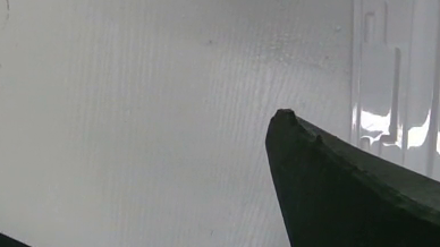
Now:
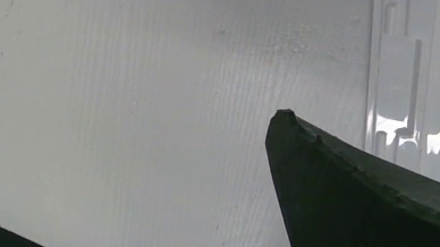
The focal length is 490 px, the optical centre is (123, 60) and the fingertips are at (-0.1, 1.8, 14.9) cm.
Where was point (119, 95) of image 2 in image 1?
[113, 104]
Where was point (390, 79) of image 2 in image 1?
[373, 87]
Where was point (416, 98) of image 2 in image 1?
[398, 105]
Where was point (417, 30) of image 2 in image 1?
[396, 38]
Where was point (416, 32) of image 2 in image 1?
[395, 41]
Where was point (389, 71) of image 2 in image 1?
[371, 80]
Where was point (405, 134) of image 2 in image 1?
[388, 140]
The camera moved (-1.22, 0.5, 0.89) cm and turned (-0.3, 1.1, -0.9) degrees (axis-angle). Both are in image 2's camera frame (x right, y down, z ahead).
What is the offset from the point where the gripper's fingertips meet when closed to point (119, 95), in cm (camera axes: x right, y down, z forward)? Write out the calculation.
Same point in image 1: (113, 104)
Lens distortion: small
With the camera's turn undone = (113, 104) rotated by (0.3, -1.1, 0.9) degrees = (103, 101)
Shift in x = 103 - 119 = -16 px
Pixels from centre = 103 - 123 = -20 px
Depth = (focal length * move right - pixels from centre * move ahead) / shift = (490 * (-1.22) - (-20) * 0.89) / (-16) = (-597.8 - (-17.8)) / (-16) = -580 / (-16) = 36.2 cm
Right of the camera = (x - centre x) * depth / focal length = (119 - 123) * 36.2 / 490 = -0.3 cm
Down from the camera = (y - centre y) * depth / focal length = (95 - 60) * 36.2 / 490 = 2.6 cm
From the fingertips = (right, down, depth) - fingertips = (-0.3, 2.6, 36.2) - (-0.1, 1.8, 14.9) = (-0.2, 0.8, 21.3) cm
Between the fingers? no
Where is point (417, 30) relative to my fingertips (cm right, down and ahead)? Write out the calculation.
Same point in image 1: (396, 38)
Lens distortion: small
With the camera's turn undone = (396, 38) rotated by (0.3, -1.1, 0.9) degrees = (384, 40)
Shift in x = 384 - 417 = -33 px
Pixels from centre = 384 - 123 = 261 px
Depth = (focal length * move right - pixels from centre * move ahead) / shift = (490 * (-1.22) - 261 * 0.89) / (-33) = (-597.8 - 232.29) / (-33) = -830.09 / (-33) = 25.2 cm
Right of the camera: about 15.4 cm
Down from the camera: about -1.6 cm
From the fingertips = (right, down, depth) - fingertips = (15.4, -1.6, 25.2) - (-0.1, 1.8, 14.9) = (15.5, -3.4, 10.3) cm
Between the fingers? no
